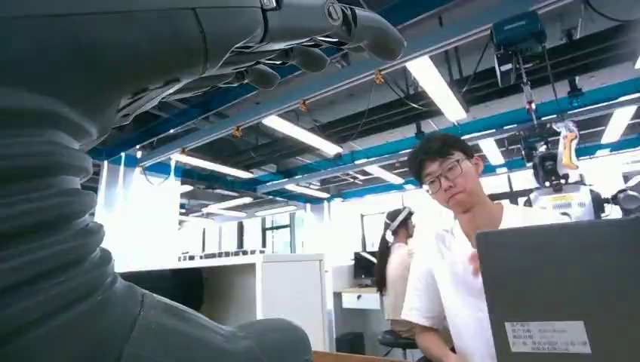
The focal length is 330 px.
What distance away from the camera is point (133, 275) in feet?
2.36

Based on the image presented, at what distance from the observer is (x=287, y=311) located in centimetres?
64.8
